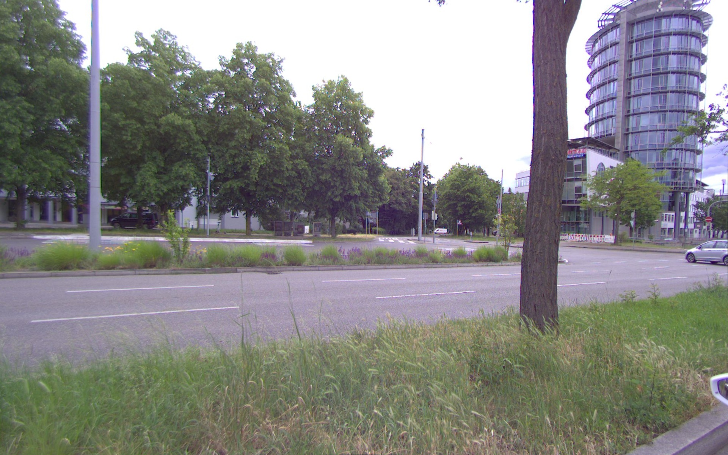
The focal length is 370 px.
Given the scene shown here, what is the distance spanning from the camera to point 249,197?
31.8 meters

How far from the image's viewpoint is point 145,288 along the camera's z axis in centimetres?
865

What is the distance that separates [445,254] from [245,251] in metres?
9.27

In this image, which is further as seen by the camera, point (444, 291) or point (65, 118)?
point (65, 118)

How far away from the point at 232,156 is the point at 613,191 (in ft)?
149

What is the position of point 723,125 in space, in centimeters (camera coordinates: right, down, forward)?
(844, -238, 883)

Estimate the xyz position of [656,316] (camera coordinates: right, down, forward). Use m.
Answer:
(4.66, 1.34, 6.01)

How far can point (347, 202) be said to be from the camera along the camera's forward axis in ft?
108

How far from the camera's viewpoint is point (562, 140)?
14.1ft

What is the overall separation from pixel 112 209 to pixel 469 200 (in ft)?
167

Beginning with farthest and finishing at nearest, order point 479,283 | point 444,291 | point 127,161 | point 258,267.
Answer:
point 127,161
point 258,267
point 479,283
point 444,291

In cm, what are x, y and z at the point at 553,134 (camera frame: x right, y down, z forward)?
(217, -107, 434)

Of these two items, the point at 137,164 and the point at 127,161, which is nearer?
the point at 137,164

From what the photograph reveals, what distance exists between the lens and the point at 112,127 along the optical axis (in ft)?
86.0

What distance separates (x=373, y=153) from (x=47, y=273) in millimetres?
26855

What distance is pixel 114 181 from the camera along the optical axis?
28975mm

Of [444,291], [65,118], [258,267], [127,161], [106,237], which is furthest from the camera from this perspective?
[127,161]

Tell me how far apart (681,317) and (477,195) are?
54.6 m

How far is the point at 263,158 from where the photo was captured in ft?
94.9

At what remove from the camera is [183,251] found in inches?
528

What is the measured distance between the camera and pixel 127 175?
2840 centimetres

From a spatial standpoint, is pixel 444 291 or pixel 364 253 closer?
pixel 444 291

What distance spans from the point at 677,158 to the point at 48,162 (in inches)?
3732
